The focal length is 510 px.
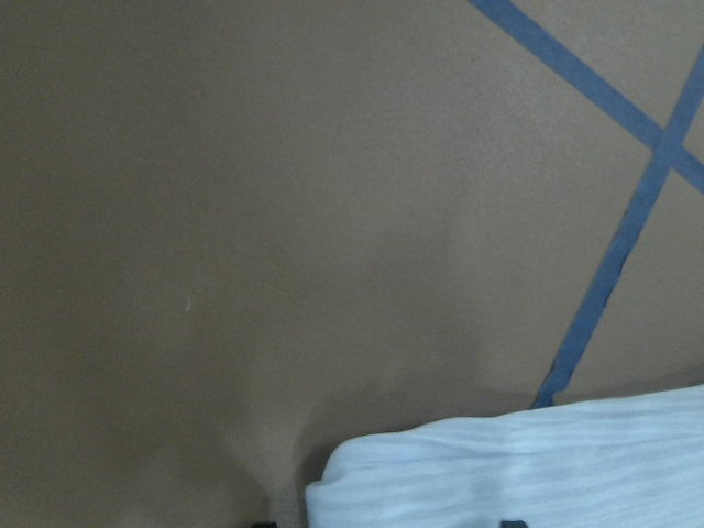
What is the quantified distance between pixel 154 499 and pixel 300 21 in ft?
0.481

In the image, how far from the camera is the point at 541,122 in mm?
178

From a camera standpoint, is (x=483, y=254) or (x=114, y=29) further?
(x=483, y=254)

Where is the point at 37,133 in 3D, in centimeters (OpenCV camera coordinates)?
(-8.4, -3.6, 13.6)

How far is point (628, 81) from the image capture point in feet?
0.619

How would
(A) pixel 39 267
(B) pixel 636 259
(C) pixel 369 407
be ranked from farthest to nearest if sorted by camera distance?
(B) pixel 636 259, (C) pixel 369 407, (A) pixel 39 267

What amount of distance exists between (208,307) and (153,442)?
4.1 centimetres

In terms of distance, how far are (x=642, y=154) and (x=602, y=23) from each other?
0.050m

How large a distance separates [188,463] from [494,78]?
15.5cm

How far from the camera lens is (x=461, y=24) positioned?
0.552ft

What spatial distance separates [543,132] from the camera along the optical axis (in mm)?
178

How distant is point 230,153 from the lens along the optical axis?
0.491 feet

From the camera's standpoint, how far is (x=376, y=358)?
16.2cm

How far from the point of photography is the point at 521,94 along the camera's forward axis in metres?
0.176

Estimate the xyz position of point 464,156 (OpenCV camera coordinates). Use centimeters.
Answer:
(3.7, -3.7, 17.0)

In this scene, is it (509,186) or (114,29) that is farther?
(509,186)

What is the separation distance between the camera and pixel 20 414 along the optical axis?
0.442 feet

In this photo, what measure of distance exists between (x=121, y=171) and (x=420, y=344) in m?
0.104

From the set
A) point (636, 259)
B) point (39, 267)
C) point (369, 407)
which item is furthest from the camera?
point (636, 259)

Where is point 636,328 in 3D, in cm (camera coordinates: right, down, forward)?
(10.5, 2.3, 18.9)

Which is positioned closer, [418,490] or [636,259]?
[418,490]

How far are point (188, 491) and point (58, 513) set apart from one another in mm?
34

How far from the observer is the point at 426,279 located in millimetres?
167
